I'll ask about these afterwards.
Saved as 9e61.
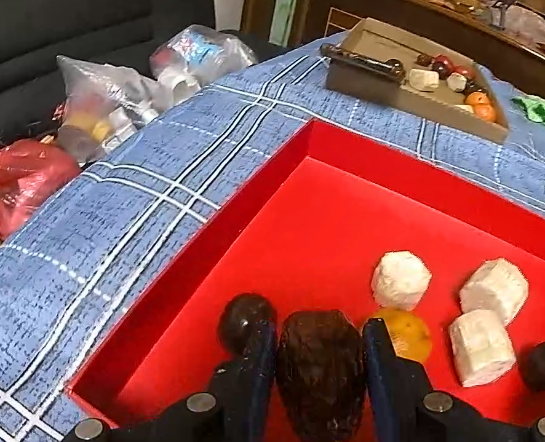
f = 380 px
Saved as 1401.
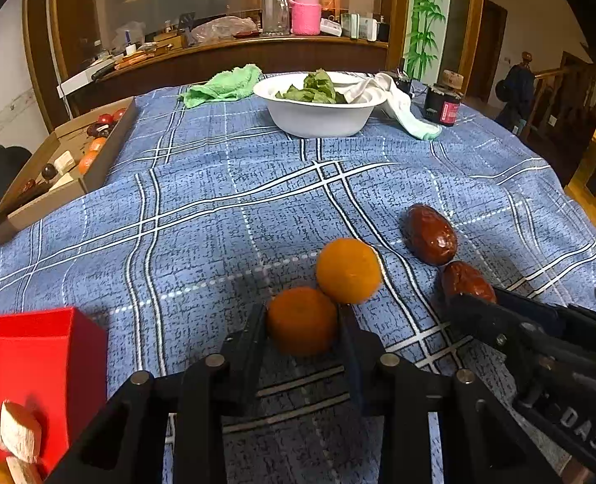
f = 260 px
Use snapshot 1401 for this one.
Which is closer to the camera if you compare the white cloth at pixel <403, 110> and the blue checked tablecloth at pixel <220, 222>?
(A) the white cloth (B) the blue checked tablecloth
(B)
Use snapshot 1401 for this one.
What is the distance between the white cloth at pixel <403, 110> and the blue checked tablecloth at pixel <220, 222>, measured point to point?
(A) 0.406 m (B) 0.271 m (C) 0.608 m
(B)
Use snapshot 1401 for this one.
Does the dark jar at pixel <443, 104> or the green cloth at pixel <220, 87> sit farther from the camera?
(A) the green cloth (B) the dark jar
(A)
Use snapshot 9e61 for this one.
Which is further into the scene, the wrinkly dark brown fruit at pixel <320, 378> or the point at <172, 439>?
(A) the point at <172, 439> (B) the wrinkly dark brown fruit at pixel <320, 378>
(B)
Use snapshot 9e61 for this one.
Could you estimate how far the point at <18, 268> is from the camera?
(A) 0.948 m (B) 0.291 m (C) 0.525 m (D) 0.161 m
(D)
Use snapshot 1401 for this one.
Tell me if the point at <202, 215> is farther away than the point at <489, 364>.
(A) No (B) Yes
(B)
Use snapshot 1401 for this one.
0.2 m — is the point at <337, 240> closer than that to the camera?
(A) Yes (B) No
(A)
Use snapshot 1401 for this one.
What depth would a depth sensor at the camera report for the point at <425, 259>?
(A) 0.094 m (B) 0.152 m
(B)
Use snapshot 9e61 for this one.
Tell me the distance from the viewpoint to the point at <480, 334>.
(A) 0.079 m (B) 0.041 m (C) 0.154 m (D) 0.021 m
(C)
